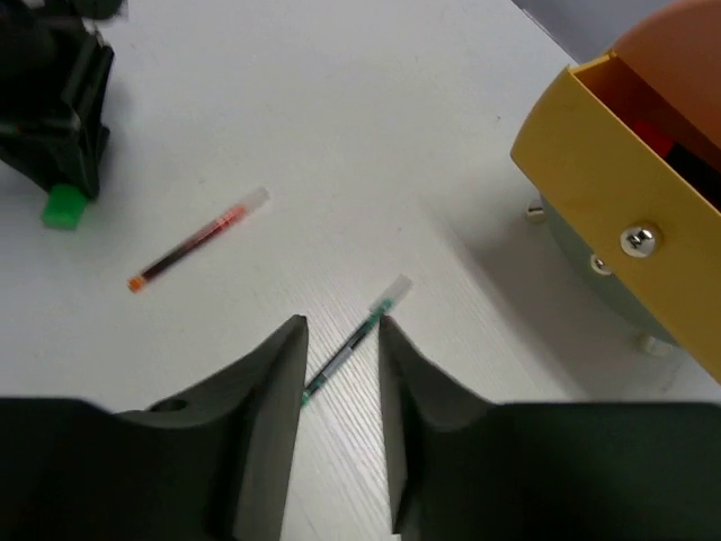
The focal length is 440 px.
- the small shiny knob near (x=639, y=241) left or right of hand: Right.
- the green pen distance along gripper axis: 0.153 m.
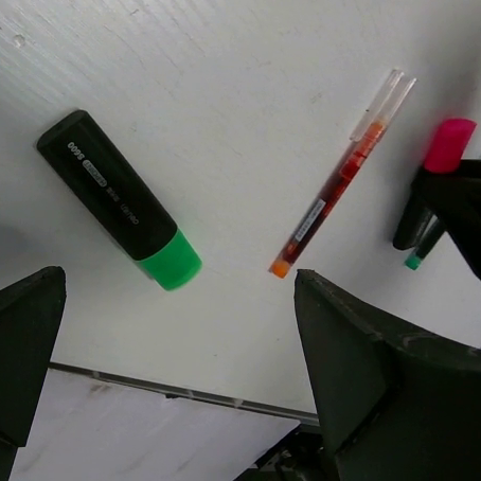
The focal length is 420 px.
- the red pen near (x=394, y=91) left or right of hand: Right.
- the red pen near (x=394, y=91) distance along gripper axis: 0.130 m.
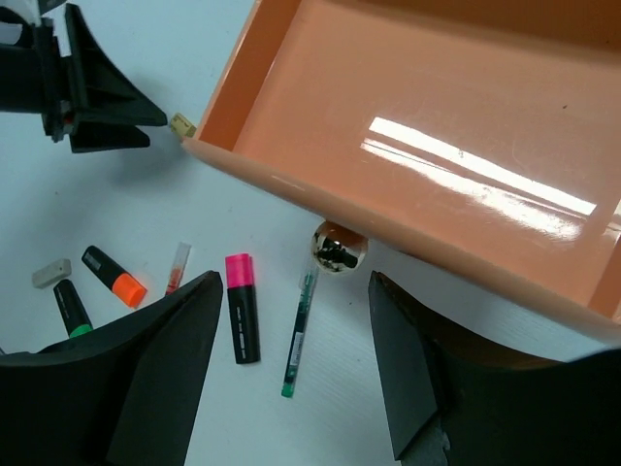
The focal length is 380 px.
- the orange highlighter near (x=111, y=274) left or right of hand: Left.
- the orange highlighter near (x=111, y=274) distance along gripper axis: 0.159 m.
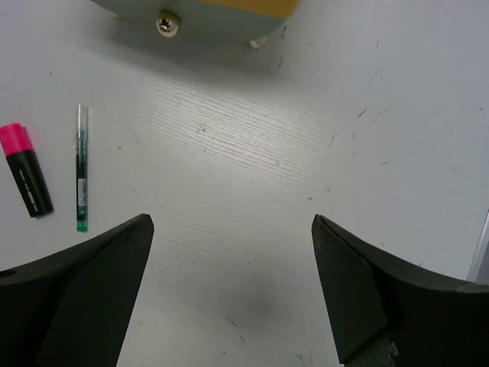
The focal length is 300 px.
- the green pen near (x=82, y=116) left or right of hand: Left.
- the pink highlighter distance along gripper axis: 0.148 m.
